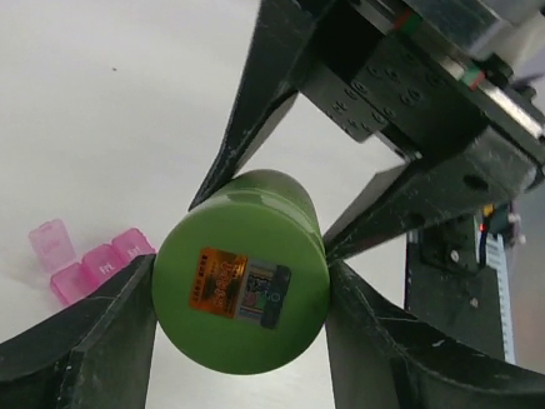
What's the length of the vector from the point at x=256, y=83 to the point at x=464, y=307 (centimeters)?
My estimate is 44.2 cm.
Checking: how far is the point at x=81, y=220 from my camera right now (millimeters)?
I'd say 425 mm.
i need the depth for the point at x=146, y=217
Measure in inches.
The point at x=146, y=217 sits about 17.8 in away.
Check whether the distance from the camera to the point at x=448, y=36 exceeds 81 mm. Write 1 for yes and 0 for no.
1
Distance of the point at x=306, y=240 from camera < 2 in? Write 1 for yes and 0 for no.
0
